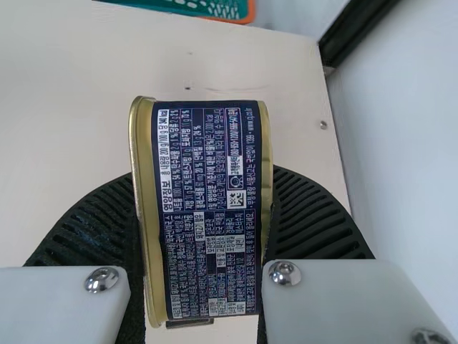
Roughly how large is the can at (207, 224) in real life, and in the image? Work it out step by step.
Real size ~ 7.6 cm
Opposite edges: (196, 101), (216, 317)
Apparent size = sqrt((216 - 196)**2 + (317 - 101)**2) = 217 px
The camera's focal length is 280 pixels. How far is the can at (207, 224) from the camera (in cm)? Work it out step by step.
Distance = focal length * real size / apparent size = 280 * 7.6 / 217 = 9.8 cm
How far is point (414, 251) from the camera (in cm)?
34.1
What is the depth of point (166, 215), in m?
0.092
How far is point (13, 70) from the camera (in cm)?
33.7
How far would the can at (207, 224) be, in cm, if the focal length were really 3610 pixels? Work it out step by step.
Distance = focal length * real size / apparent size = 3610 * 7.6 / 217 = 126.4 cm
